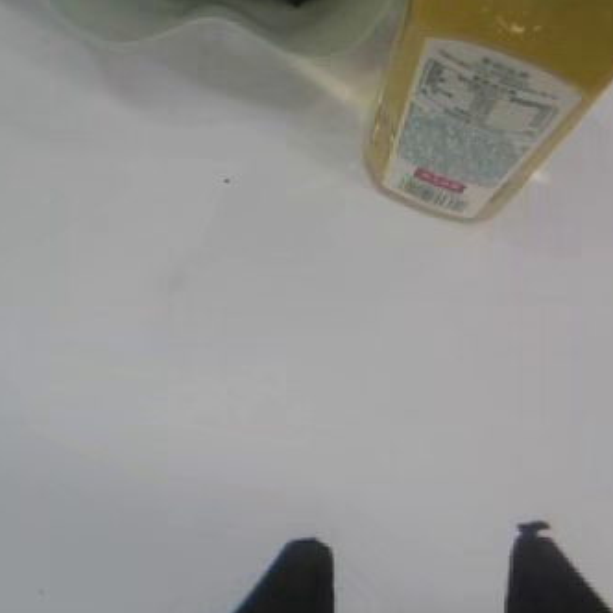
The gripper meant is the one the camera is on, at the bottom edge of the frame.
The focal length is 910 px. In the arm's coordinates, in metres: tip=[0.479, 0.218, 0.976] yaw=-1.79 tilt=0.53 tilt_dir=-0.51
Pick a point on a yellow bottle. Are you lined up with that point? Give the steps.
Yellow bottle: at (506, 63)
Going straight down, the gripper lands at: (316, 533)
Error right in the image ~ 0.037 m
Error up in the image ~ 0.121 m
Image right, in the arm's axes = (cos(yaw), sin(yaw)) = (cos(-1.79), sin(-1.79)) = (-0.217, -0.976)
Image up, in the arm's axes = (-sin(yaw), cos(yaw)) = (0.976, -0.217)
Move = error right * image right + error up * image up = 0.037 * (-0.217, -0.976) + 0.121 * (0.976, -0.217) = (0.110, -0.062) m
Target = tip + move = (0.479, 0.218) + (0.110, -0.062) = (0.589, 0.156) m
Distance to move = sqrt(0.110**2 + (-0.062)**2) = 0.126 m
Lined up (within 0.02 m)? 0.126 >= 0.02, so no
